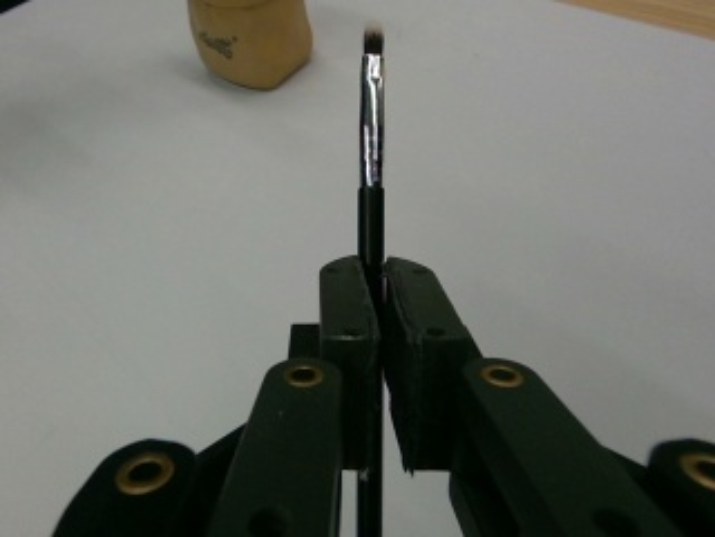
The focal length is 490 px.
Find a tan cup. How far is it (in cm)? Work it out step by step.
Pixel: (249, 32)
Edges: (197, 44), (311, 44)
Span in pixels = 311 - 197 = 114 px
Real span: about 7.7 cm
Distance from the camera = focal length * real span / span in pixels = 490 * 7.7 / 114 = 33.1 cm
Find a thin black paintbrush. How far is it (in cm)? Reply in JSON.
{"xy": [367, 218], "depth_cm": 8.8}
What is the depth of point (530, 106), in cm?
29.7
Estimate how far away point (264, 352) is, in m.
0.217
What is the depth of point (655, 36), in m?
0.325
